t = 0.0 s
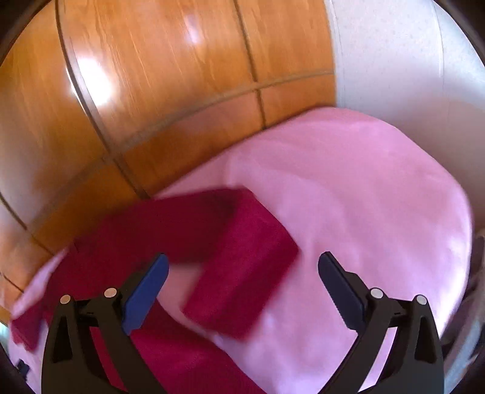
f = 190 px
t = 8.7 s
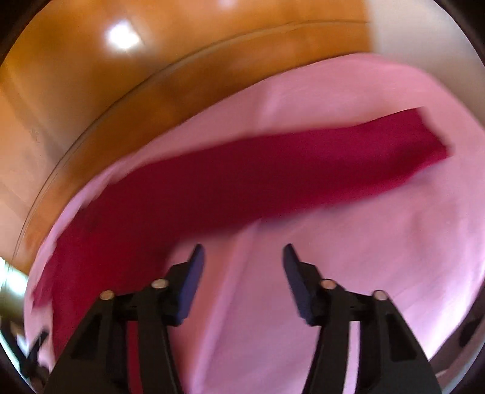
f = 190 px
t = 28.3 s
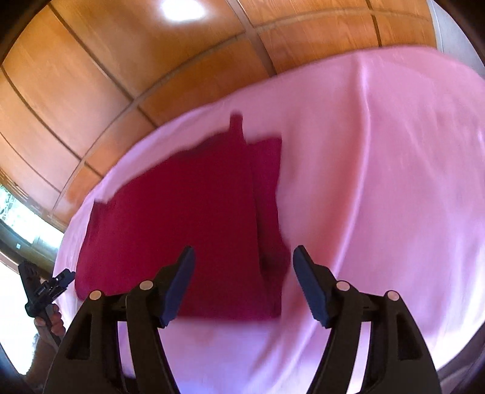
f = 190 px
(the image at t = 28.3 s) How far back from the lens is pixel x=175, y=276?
The estimated depth of pixel x=175, y=276 from the camera is 85 millimeters.
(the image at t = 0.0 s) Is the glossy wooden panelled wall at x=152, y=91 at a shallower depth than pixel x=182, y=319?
No.
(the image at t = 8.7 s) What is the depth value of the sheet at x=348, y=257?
The sheet at x=348, y=257 appears at a camera distance of 147 millimeters.
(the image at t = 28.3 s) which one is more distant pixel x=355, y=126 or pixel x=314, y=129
Of pixel x=355, y=126 and pixel x=314, y=129, the camera is farther from pixel x=314, y=129.
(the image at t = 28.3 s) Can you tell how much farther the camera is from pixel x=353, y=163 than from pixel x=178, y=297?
Subtracting the depth of pixel x=178, y=297 from that of pixel x=353, y=163 gives 90 millimeters.
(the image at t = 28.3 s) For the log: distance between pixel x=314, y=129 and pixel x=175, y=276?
The vector from pixel x=314, y=129 to pixel x=175, y=276 has a length of 241 millimeters.
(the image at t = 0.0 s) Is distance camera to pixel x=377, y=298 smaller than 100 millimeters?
Yes.
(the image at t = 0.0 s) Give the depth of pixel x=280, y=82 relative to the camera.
The camera's distance to pixel x=280, y=82 comes out to 418 millimeters.
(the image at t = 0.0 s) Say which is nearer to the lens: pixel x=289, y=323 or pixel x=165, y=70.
Of pixel x=165, y=70 and pixel x=289, y=323, the one nearer the lens is pixel x=289, y=323.
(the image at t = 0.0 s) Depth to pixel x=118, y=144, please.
Pixel x=118, y=144 has a depth from the camera of 358 millimeters.
